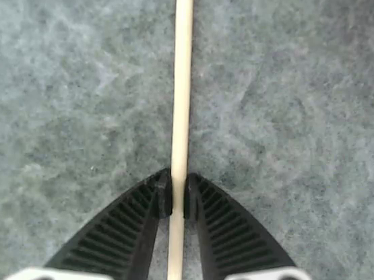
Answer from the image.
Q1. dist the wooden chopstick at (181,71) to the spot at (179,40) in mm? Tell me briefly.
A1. 11 mm

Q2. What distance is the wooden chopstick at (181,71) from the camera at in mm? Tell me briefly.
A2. Maybe 106 mm.

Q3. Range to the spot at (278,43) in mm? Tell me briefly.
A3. 110 mm or so.

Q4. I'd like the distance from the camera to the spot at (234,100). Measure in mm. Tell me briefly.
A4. Somewhere near 113 mm.

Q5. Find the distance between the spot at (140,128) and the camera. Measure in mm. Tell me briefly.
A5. 112 mm from the camera.

